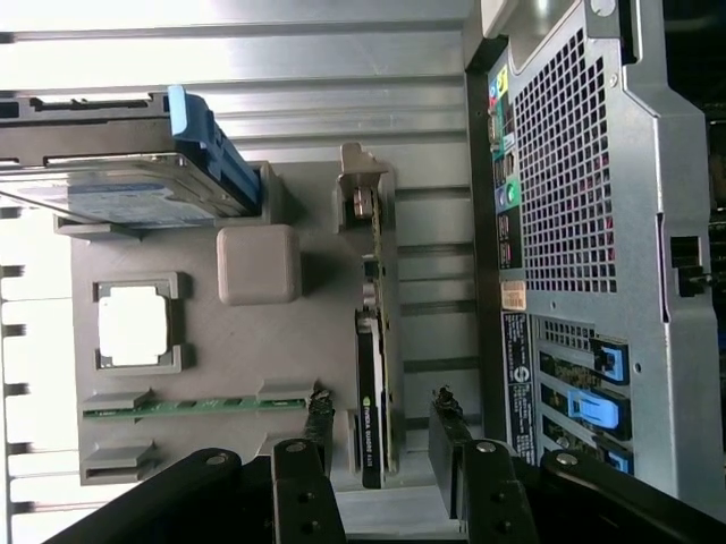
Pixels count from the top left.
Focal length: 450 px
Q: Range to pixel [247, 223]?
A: about 0.263 m
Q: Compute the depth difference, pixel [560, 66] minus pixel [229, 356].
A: about -0.094 m
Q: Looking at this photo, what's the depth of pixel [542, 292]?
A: about 0.234 m
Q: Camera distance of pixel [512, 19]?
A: about 0.241 m
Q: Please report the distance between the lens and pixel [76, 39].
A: about 0.307 m
